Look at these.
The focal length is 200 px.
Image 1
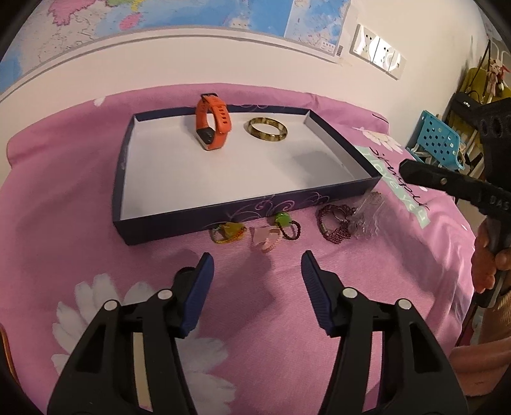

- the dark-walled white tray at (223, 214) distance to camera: 15.0 cm
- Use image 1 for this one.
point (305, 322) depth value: 12.2 cm
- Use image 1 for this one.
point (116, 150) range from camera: 20.1 cm
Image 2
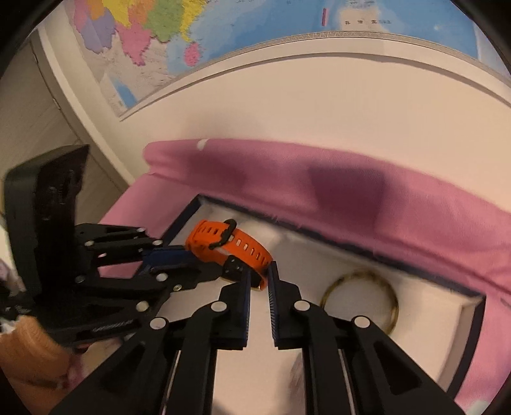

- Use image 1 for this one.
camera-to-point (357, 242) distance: 18.1 cm
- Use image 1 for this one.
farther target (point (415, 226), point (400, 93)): point (400, 93)
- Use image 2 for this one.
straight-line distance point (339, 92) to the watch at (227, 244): 14.9 cm
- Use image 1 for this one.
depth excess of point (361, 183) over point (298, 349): 10.1 cm
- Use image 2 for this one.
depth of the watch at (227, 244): 11.7 cm
